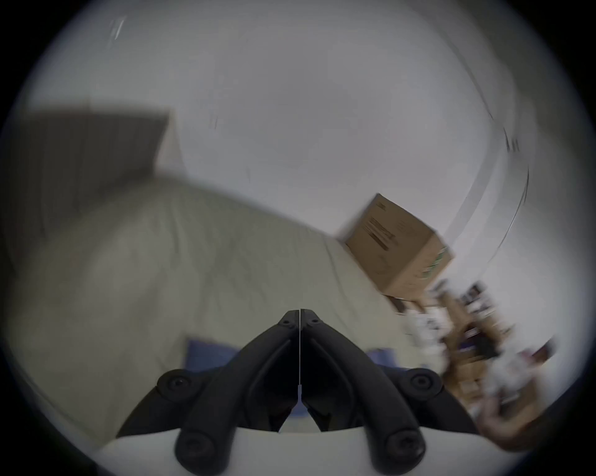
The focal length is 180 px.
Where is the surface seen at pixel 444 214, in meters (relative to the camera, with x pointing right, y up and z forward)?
(1.755, 0.295, 1.632)

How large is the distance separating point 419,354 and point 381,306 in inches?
14.39

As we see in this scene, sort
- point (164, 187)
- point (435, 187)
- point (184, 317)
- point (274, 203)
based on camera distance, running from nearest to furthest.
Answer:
point (184, 317) < point (164, 187) < point (274, 203) < point (435, 187)

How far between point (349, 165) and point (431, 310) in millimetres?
1322

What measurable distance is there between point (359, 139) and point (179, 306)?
4.155 feet

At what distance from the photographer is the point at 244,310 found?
1.303 feet

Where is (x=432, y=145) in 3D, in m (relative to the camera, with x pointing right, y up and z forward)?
(1.186, 0.825, 1.114)

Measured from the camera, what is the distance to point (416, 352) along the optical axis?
65.5cm

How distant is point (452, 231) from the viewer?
5.884 feet

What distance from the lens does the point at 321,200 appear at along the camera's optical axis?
1218 millimetres

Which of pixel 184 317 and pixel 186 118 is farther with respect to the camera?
pixel 186 118

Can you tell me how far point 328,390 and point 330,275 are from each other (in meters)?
0.760

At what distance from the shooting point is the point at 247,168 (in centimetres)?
97.9

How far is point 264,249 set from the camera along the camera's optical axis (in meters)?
0.670

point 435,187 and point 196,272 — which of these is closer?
point 196,272

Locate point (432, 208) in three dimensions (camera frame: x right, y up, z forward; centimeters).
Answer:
(144.7, 32.8, 152.6)

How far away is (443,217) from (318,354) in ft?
7.835

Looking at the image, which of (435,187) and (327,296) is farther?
(435,187)

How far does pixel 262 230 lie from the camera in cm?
78.9

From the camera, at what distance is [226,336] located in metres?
0.314

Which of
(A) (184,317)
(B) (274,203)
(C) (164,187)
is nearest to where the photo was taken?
(A) (184,317)

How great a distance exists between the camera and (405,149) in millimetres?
1107

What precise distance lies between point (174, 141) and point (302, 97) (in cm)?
78.8
